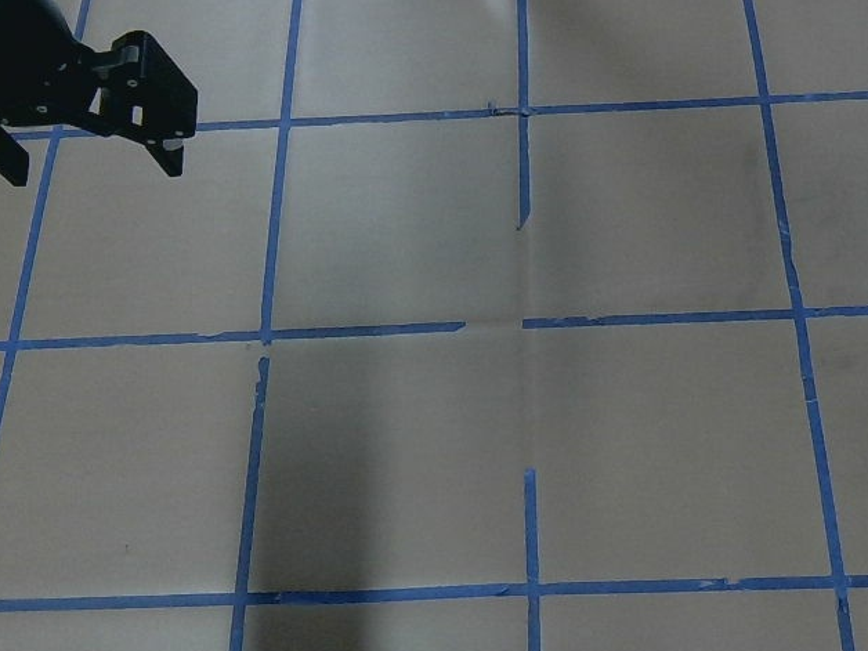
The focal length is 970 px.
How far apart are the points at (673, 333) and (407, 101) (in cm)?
37.0
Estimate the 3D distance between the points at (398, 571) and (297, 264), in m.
0.312
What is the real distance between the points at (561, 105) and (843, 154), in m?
0.282
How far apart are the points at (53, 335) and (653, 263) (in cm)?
56.6
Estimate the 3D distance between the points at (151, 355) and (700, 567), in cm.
52.9
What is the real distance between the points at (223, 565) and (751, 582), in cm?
43.5
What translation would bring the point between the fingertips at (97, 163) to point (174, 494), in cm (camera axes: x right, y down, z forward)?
-4.8, 23.6, 27.1
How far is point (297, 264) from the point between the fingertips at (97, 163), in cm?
36.4
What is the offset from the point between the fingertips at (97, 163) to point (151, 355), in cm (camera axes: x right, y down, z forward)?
-9.1, 11.8, 33.4
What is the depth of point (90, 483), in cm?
84.0
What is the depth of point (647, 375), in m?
0.861
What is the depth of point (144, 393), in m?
0.875
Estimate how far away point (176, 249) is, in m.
0.940
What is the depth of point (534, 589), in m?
0.784
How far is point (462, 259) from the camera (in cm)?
91.6
